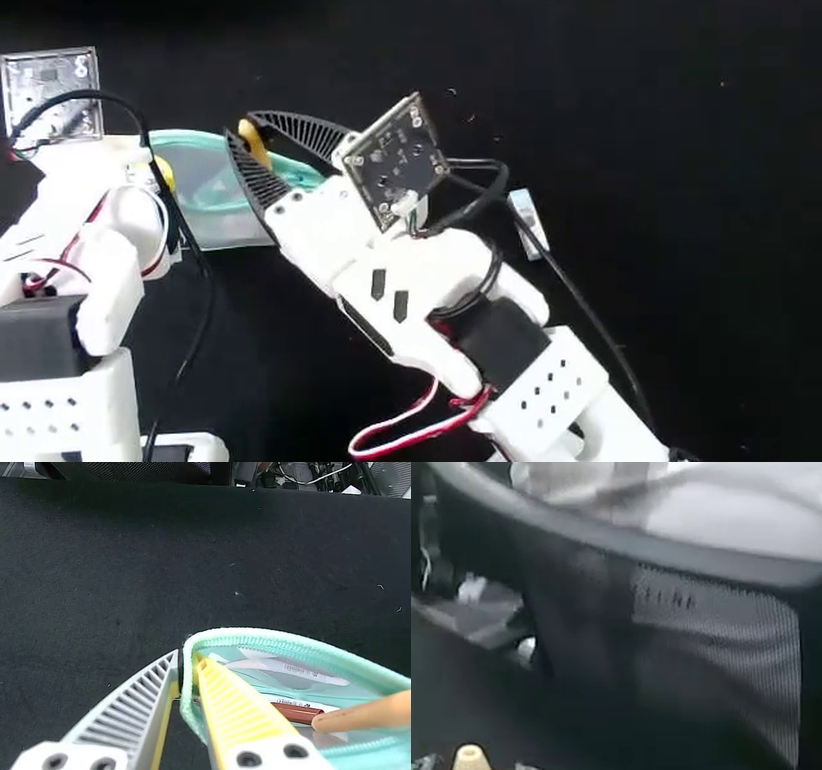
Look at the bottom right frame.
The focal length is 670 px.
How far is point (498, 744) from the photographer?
0.533 m

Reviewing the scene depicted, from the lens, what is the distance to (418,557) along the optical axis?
2.269m

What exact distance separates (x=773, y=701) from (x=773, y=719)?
0.019 metres

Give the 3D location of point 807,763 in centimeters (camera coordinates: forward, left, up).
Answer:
(58.8, -16.0, -12.5)

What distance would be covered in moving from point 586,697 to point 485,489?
0.212 meters

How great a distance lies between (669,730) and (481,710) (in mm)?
161

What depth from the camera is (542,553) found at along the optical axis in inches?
24.95

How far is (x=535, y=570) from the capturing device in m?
0.663

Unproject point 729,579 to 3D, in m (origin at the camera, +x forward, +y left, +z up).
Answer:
(0.521, -0.082, 0.027)

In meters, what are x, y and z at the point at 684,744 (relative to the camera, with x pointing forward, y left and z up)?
(0.553, -0.055, -0.104)

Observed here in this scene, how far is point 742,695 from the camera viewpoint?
595mm

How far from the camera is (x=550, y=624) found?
72.0cm

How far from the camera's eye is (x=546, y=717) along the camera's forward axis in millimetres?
571

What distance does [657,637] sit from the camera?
614mm

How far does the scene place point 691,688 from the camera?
24.68 inches

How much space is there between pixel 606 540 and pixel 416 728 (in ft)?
0.725

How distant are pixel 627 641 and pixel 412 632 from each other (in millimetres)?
227
